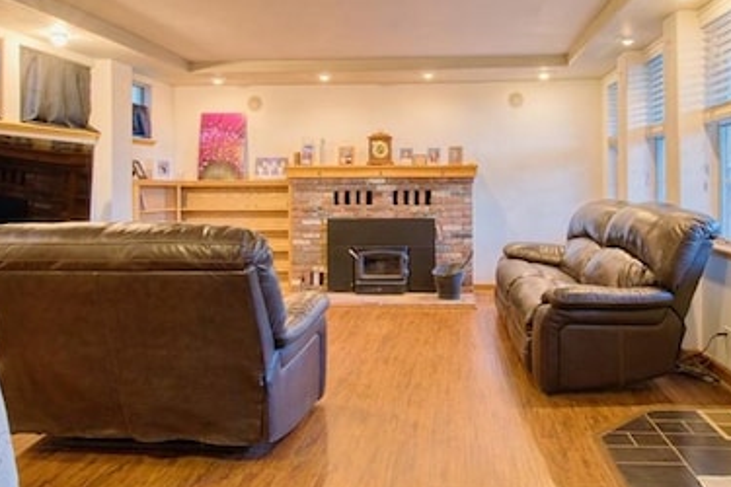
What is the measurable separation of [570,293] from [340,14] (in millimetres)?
2573

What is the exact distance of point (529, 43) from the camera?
477 cm

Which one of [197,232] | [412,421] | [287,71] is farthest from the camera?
[287,71]

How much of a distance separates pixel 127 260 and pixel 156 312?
244 millimetres

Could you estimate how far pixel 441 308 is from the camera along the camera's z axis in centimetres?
544

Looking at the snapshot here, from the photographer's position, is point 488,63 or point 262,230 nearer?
point 488,63

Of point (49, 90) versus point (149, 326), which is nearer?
point (149, 326)

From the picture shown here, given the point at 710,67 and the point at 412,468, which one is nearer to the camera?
the point at 412,468

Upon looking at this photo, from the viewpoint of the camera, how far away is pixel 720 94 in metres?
3.26

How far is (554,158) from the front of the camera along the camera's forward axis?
6.05 meters

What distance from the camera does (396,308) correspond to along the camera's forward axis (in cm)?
549

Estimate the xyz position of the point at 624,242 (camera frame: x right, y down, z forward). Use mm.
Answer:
(1785, -12, 3636)

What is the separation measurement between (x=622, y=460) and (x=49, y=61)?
16.0ft

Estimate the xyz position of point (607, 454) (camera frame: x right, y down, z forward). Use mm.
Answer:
(1092, 941, 2474)

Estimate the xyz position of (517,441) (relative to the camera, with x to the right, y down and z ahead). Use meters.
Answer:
(0.73, 0.93, 2.64)

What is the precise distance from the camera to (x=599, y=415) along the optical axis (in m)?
2.89

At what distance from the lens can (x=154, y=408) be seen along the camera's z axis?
8.32 ft

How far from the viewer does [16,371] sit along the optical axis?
2.56m

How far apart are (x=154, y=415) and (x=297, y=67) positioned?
395 centimetres

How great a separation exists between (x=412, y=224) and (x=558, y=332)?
309 centimetres

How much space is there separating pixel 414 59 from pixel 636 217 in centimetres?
277

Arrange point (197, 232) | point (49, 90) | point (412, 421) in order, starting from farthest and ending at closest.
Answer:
1. point (49, 90)
2. point (412, 421)
3. point (197, 232)

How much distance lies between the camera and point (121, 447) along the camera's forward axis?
2.78m
